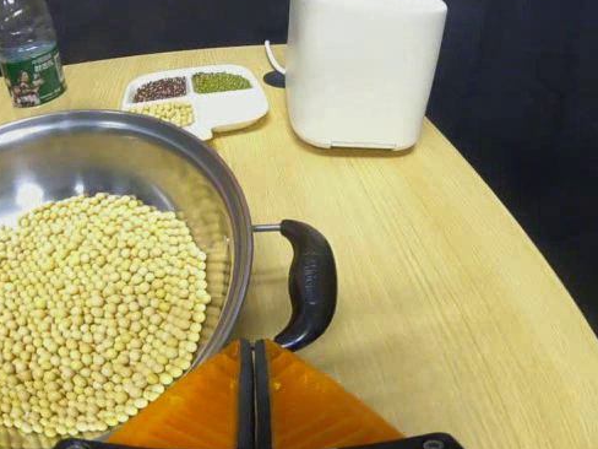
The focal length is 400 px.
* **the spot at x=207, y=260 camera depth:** 224 mm.
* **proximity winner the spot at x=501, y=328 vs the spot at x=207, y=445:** The spot at x=207, y=445.
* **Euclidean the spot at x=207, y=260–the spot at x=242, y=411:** 135 mm.
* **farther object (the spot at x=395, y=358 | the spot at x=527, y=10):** The spot at x=527, y=10.
